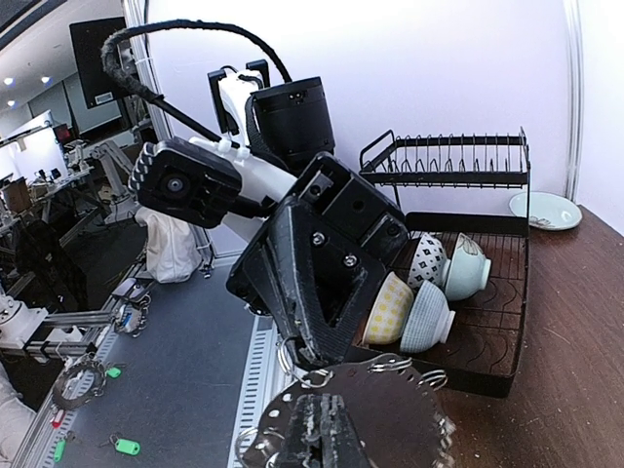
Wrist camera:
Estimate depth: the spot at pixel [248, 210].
18.3 centimetres

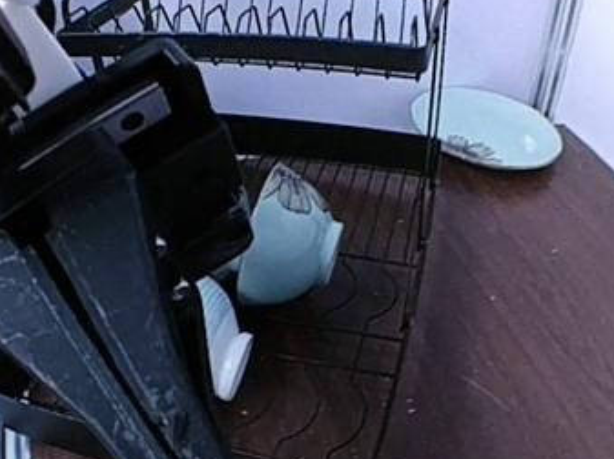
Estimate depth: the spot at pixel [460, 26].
77.2 centimetres

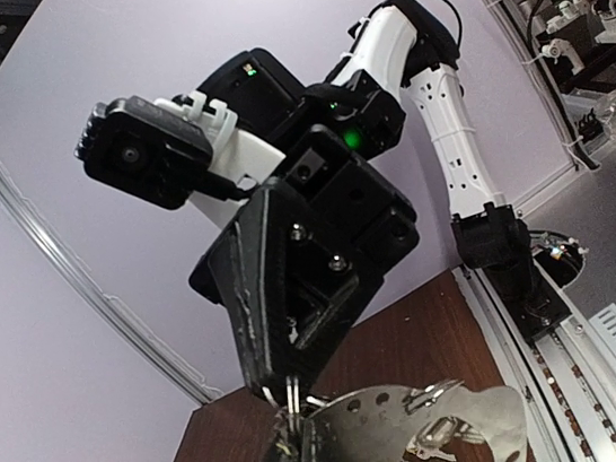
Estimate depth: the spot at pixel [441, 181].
62.4 centimetres

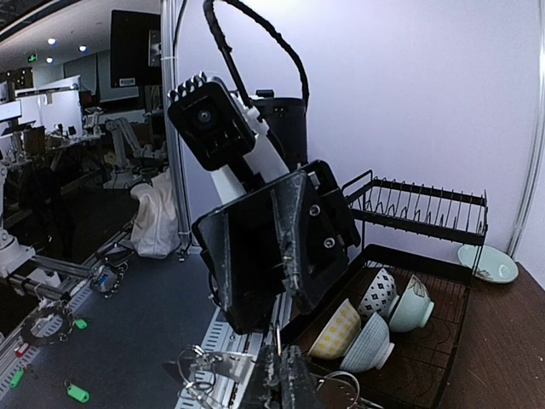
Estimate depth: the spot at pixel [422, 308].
44.1 centimetres

